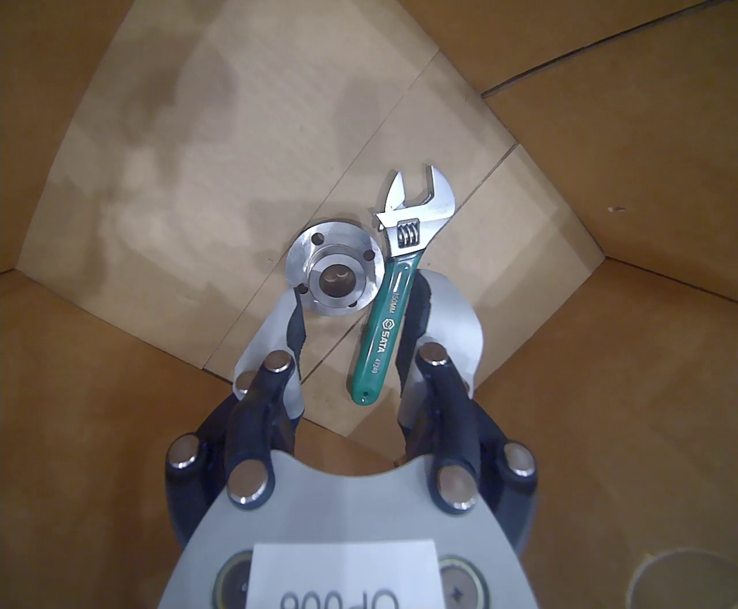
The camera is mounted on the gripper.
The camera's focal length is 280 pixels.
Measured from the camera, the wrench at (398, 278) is sixteen centimetres away.
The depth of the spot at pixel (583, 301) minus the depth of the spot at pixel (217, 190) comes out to four centimetres.
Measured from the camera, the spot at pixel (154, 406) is fourteen centimetres away.
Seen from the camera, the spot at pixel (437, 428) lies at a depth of seven centimetres.
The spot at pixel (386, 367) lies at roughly eighteen centimetres from the camera.
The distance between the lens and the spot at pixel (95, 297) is fifteen centimetres.
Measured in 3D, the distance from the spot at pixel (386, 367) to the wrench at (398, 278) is six centimetres.
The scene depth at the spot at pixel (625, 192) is twelve centimetres.
